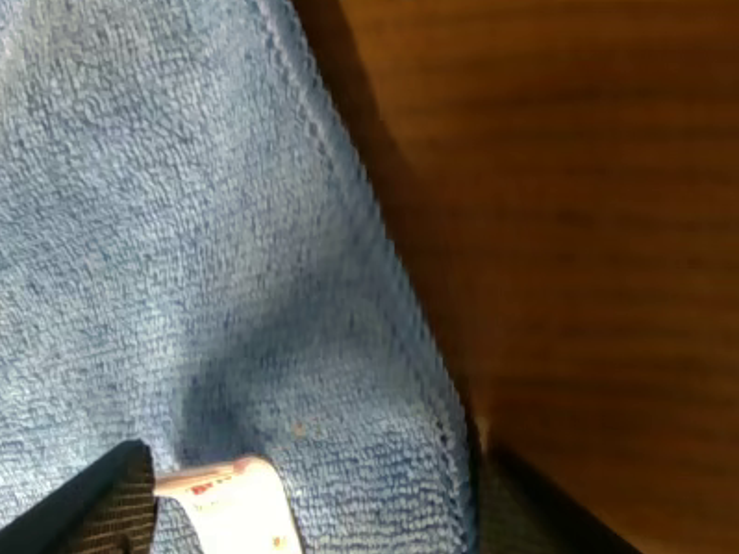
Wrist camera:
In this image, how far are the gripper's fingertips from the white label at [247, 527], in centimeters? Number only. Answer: 1.7
